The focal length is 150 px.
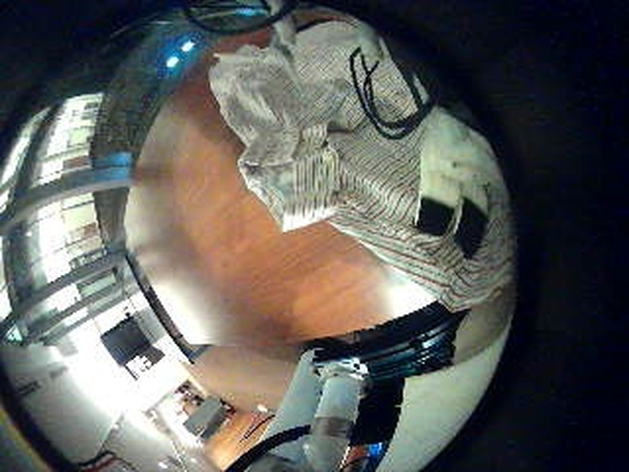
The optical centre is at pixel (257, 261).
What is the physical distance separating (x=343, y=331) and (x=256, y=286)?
156mm

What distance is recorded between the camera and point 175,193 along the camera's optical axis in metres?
0.266

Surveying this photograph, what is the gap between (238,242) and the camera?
0.752 feet

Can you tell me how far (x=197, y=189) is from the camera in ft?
0.769

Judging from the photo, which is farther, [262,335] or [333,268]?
[262,335]

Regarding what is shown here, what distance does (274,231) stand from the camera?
0.193m

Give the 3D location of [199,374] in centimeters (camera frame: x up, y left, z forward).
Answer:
(-339.9, 168.5, 355.9)

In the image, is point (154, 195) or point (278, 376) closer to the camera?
point (154, 195)

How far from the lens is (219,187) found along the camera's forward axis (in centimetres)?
21.2

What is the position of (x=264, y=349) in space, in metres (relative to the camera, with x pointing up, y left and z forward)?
(-0.990, -0.098, 1.512)

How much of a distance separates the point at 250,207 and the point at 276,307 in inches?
6.43

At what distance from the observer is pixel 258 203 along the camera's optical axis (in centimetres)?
19.1

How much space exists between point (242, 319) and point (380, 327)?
30.7cm

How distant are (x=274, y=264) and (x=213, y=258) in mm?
123

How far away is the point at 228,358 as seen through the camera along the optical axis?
81.65 inches

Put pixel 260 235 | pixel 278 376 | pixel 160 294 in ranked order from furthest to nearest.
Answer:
1. pixel 278 376
2. pixel 160 294
3. pixel 260 235

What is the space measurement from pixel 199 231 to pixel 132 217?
0.394m

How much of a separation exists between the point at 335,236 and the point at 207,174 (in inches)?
8.44

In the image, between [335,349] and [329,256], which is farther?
[335,349]

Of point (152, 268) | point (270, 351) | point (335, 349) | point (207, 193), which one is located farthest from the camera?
point (270, 351)

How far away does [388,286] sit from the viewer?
14.1 centimetres

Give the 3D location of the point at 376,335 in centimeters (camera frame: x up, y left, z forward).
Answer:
(-16.7, -27.4, 25.0)

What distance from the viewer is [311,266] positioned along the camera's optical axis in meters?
0.184
